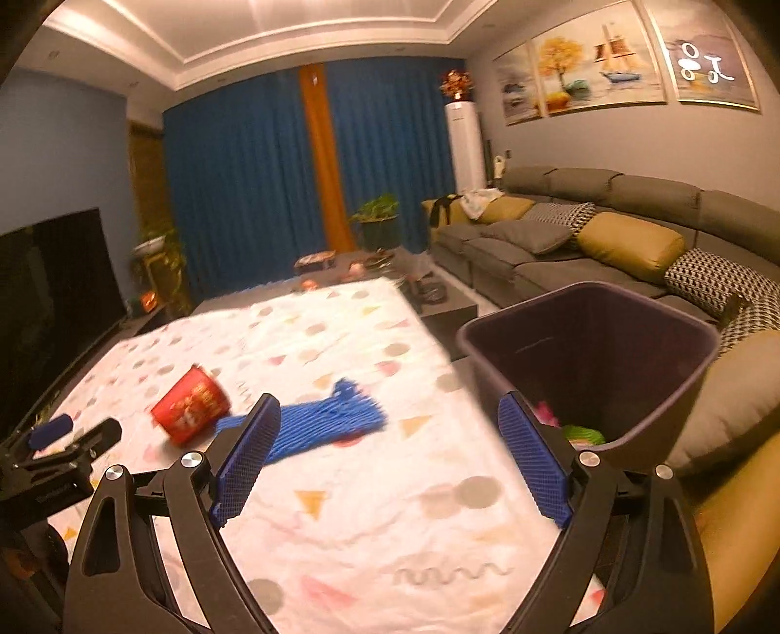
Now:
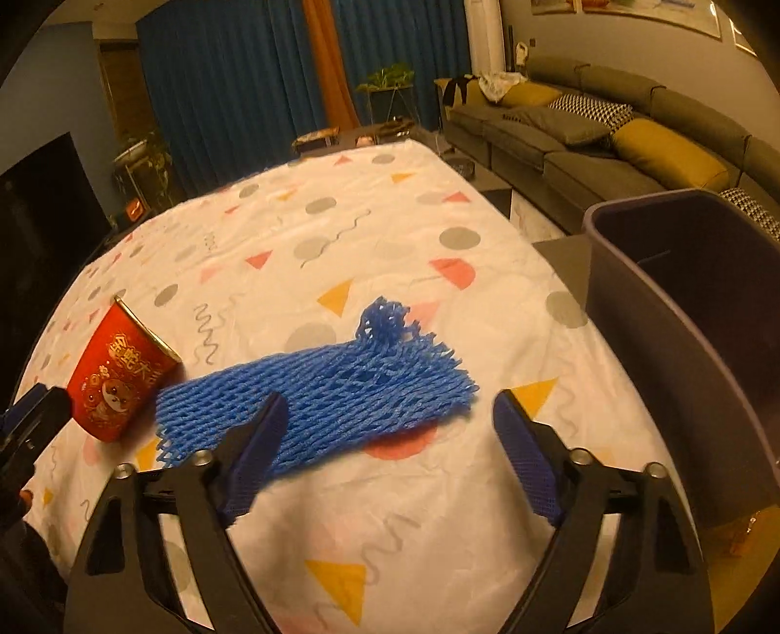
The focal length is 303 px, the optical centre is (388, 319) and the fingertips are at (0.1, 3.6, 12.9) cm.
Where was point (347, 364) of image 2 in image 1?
[324, 407]
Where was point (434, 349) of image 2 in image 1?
[369, 402]
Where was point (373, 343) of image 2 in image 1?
[338, 399]
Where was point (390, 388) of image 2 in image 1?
[344, 417]
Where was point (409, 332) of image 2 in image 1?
[357, 394]
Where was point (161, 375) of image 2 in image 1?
[220, 410]
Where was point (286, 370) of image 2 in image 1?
[293, 411]
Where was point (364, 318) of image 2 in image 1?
[335, 387]
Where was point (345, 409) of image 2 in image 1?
[321, 425]
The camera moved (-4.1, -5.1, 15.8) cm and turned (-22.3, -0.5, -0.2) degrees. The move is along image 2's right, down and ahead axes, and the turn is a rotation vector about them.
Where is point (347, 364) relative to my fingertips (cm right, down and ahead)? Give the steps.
Same point in image 1: (324, 407)
Lens distortion: too large to triangulate
Depth ≈ 14.7 cm
Right of the camera = (x − centre x) × depth / focal length = (347 − 388) × 14.7 / 303 = -2.0 cm
Down from the camera = (y − centre y) × depth / focal length = (364 − 319) × 14.7 / 303 = 2.2 cm
Offset = (right, down, depth) − fingertips = (-2.0, 2.2, 14.7) − (0.1, 3.6, 12.9) = (-2.1, -1.4, 1.8) cm
If I closed now, would that point be between the fingertips? no
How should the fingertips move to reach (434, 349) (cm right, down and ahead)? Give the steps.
Same point in image 1: (369, 402)
Lens distortion: small
Corrected for the turn = (369, 402) rotated by (22.3, 0.5, 0.2) degrees = (372, 282)
Shift in y = 282 − 349 = -67 px
Pixels from centre = 282 − 319 = -37 px
Depth = (focal length × move down − pixels from centre × move ahead) / shift = (303 × (-5.1) − (-37) × 15.8) / (-67) = (-1545.3 − (-584.6)) / (-67) = -960.7 / (-67) = 14.3 cm
Right of the camera = (x − centre x) × depth / focal length = (434 − 388) × 14.3 / 303 = 2.2 cm
Down from the camera = (y − centre y) × depth / focal length = (349 − 319) × 14.3 / 303 = 1.4 cm
Offset = (right, down, depth) − fingertips = (2.2, 1.4, 14.3) − (0.1, 3.6, 12.9) = (2.1, -2.2, 1.4) cm
If I closed now, would that point be between the fingertips? no
